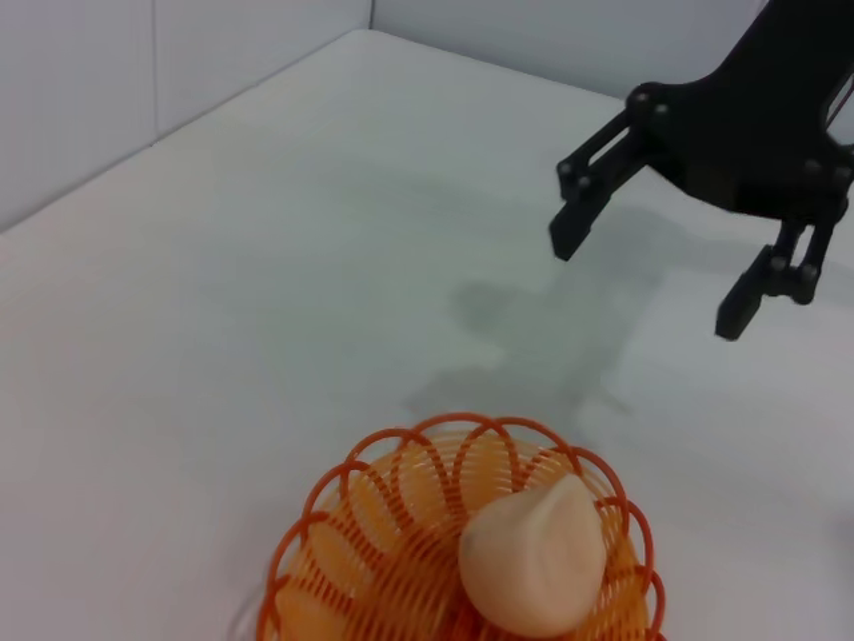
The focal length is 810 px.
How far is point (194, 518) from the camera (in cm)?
34.9
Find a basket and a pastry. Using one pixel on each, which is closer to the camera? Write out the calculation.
Basket: pixel (402, 536), depth ≈ 33.1 cm
Pastry: pixel (533, 556), depth ≈ 28.0 cm
Depths: 28.0 < 33.1
Answer: pastry
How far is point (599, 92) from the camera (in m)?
0.859
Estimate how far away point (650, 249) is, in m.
0.598
